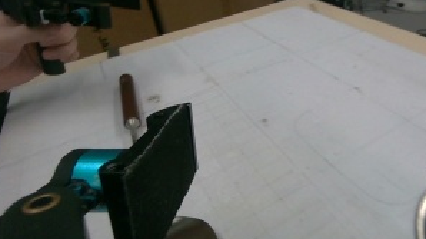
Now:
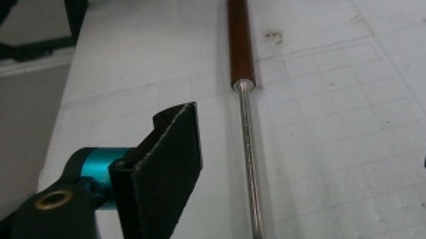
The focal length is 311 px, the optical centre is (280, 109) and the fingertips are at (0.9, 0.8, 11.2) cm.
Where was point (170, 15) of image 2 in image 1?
[77, 101]
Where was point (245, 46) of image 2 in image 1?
[132, 104]
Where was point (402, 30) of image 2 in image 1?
[234, 79]
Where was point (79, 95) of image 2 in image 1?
[8, 160]
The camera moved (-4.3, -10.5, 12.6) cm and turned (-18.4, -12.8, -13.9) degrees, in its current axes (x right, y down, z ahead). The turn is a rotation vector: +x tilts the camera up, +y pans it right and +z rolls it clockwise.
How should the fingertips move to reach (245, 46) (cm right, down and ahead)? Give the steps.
Same point in image 1: (132, 104)
Lens distortion: small
With the camera's turn undone = (132, 104) rotated by (18.4, 12.8, 13.9) degrees = (220, -23)
Disparity in y = -23 - 46 = -69 px
Pixels from centre = -23 - 109 = -132 px
Depth = (focal length * move down - pixels from centre * move ahead) / disparity = (311 * (-10.5) - (-132) * 12.6) / (-69) = (-3265.5 - (-1663.2)) / (-69) = -1602.3 / (-69) = 23.2 cm
Right of the camera = (x - centre x) * depth / focal length = (245 - 280) * 23.2 / 311 = -2.6 cm
Down from the camera = (y - centre y) * depth / focal length = (46 - 109) * 23.2 / 311 = -4.7 cm
From the fingertips = (right, down, depth) - fingertips = (-2.6, -4.7, 23.2) - (0.9, 0.8, 11.2) = (-3.5, -5.5, 12.0) cm
Would the fingertips close on that exact spot? no
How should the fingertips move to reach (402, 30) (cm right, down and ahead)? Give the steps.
Same point in image 1: (234, 79)
Lens distortion: small
With the camera's turn undone = (234, 79) rotated by (18.4, 12.8, 13.9) degrees = (325, -30)
Disparity in x = 325 - 402 = -77 px
Pixels from centre = 325 - 280 = 45 px
Depth = (focal length * move right - pixels from centre * move ahead) / disparity = (311 * (-4.3) - 45 * 12.6) / (-77) = (-1337.3 - 567) / (-77) = -1904.3 / (-77) = 24.7 cm
Right of the camera = (x - centre x) * depth / focal length = (402 - 280) * 24.7 / 311 = 9.7 cm
Down from the camera = (y - centre y) * depth / focal length = (30 - 109) * 24.7 / 311 = -6.3 cm
From the fingertips = (right, down, depth) - fingertips = (9.7, -6.3, 24.7) - (0.9, 0.8, 11.2) = (8.8, -7.1, 13.5) cm
Would the fingertips close on that exact spot? no
